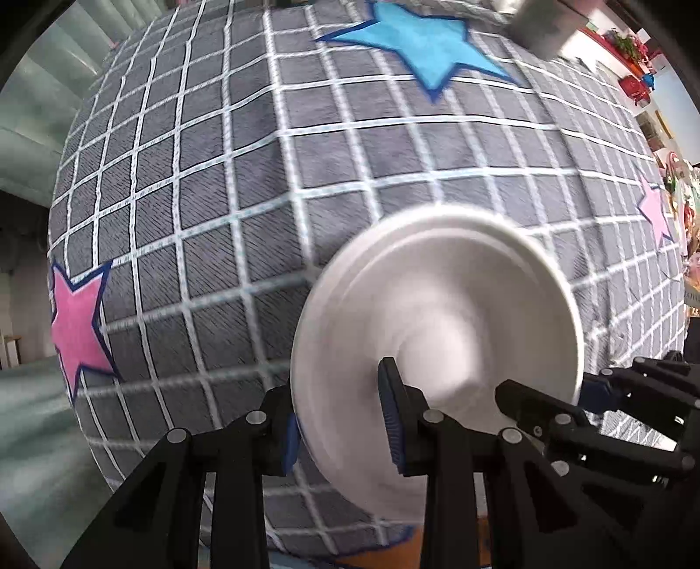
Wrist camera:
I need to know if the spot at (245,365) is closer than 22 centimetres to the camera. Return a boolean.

True

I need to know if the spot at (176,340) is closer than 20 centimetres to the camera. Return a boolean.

True

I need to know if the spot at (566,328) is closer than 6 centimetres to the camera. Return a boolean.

False

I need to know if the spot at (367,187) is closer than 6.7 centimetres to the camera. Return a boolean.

False

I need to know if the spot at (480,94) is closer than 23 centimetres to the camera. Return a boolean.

True

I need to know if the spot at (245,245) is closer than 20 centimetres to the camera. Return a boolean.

True

